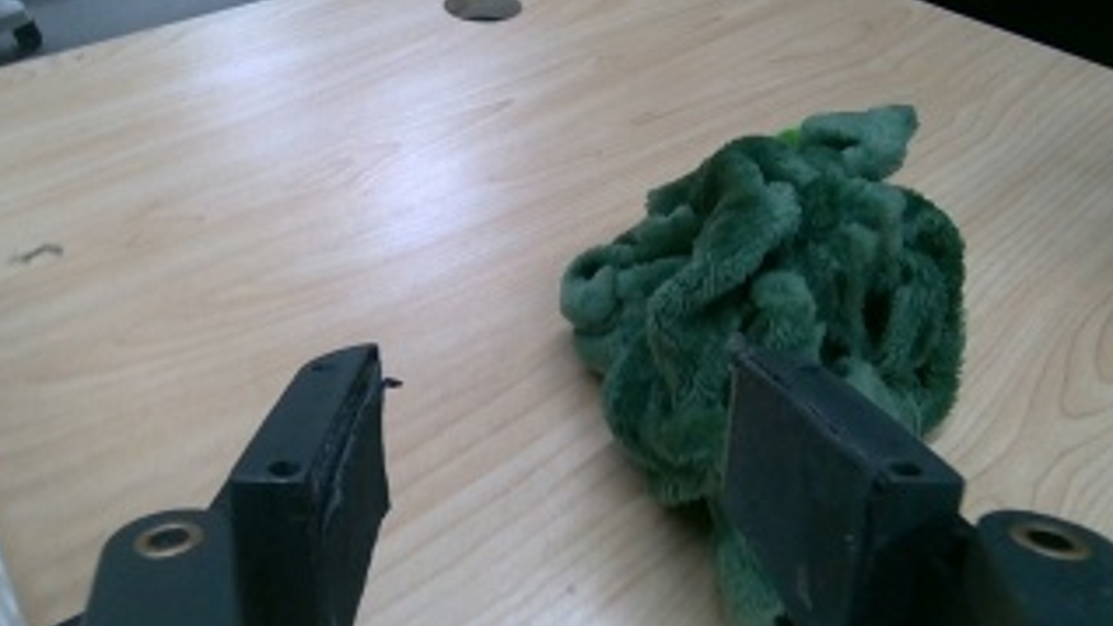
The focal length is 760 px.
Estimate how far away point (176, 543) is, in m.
0.067
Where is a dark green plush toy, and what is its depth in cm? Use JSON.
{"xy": [792, 253], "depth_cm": 18.4}
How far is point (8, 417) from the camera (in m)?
0.244
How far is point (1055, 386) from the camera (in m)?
0.266
